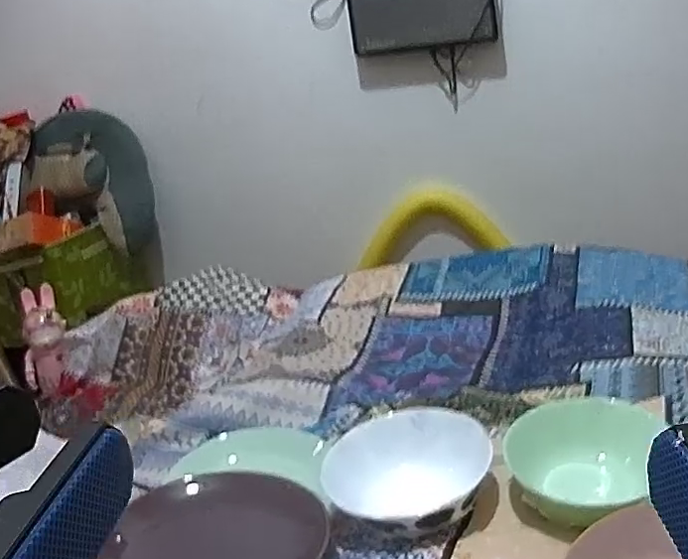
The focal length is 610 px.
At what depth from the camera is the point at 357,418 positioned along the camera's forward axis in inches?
25.42

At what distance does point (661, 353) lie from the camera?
646mm

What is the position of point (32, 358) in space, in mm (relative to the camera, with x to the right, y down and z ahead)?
(-630, 162, 1120)

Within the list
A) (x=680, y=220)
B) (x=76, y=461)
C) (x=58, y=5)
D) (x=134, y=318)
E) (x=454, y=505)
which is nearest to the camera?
(x=76, y=461)

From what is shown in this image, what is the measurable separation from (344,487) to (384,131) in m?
1.30

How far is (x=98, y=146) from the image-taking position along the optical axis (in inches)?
68.49

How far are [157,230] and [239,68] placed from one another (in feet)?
1.94

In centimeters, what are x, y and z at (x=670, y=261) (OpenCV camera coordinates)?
(51.5, -2.6, 87.6)

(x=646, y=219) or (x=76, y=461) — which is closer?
(x=76, y=461)

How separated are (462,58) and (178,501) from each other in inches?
53.56

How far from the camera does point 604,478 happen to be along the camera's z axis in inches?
17.82

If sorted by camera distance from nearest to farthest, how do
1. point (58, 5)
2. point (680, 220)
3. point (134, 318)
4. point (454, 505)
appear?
point (454, 505) < point (134, 318) < point (680, 220) < point (58, 5)

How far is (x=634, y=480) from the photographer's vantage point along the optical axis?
432mm

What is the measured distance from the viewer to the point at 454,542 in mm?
412

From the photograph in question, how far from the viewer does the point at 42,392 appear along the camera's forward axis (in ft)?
3.66

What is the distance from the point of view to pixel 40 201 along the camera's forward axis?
165.2 cm

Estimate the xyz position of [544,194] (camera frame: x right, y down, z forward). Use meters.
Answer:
(0.541, -0.230, 1.590)

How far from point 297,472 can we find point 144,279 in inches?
57.78

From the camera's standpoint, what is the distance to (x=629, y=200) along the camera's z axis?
5.024 ft

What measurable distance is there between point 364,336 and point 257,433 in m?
0.35

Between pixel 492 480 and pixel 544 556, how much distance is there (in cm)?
10.9

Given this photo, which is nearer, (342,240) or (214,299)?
(214,299)

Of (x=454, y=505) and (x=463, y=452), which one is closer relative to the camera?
(x=454, y=505)
